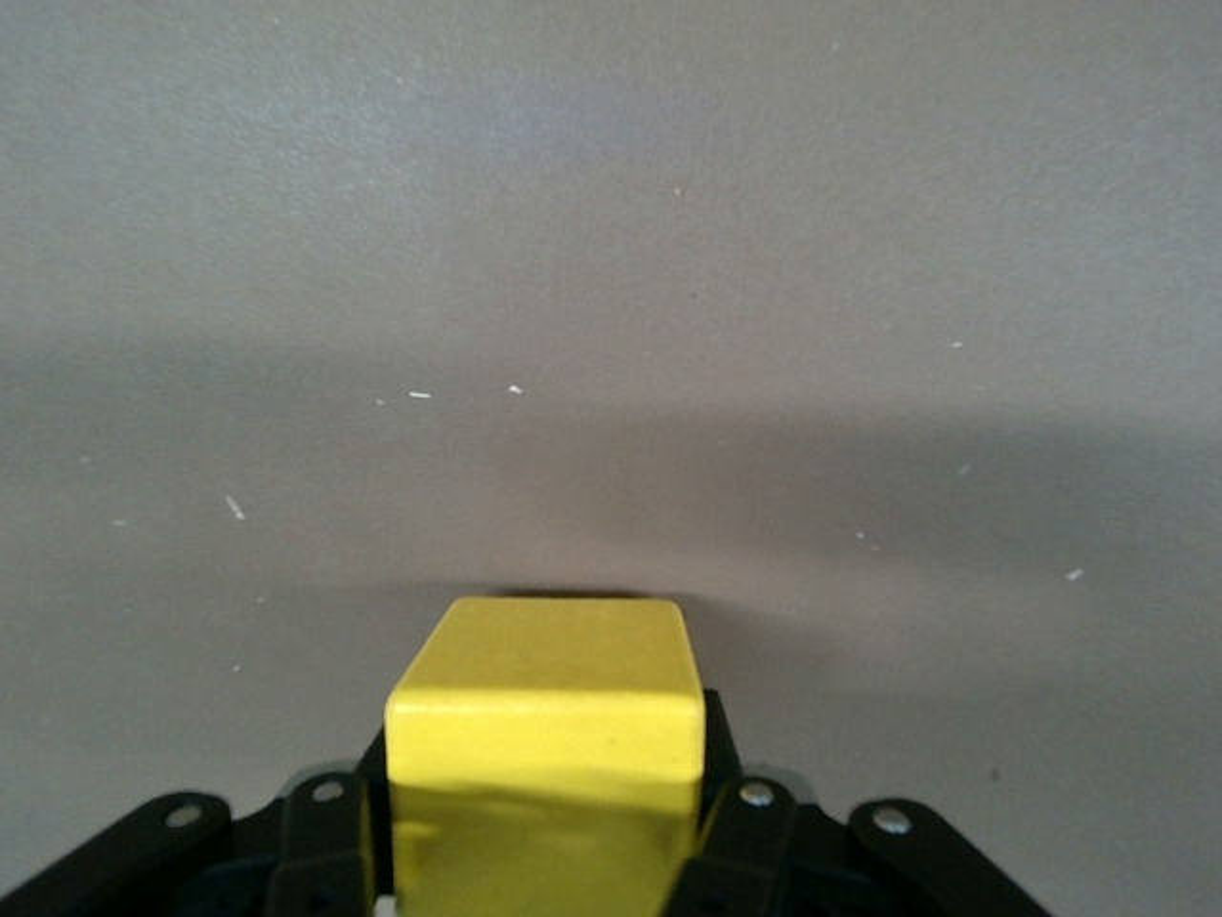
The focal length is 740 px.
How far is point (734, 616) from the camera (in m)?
0.172
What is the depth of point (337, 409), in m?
0.169
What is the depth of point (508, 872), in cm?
11.9
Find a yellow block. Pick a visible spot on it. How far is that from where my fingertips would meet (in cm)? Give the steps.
Where the fingertips would meet: at (567, 730), depth: about 16.4 cm
Yellow block: at (545, 717), depth: about 11.6 cm
Ahead = object depth - fingertip depth = 11.6 - 16.4 = -4.8 cm
Right of the fingertips: about 0.0 cm
Down from the fingertips: about -1.9 cm
Distance = sqrt(ahead^2 + right^2 + down^2) = sqrt((-4.8)^2 + 0.0^2 + (-1.9)^2) = 5.2 cm
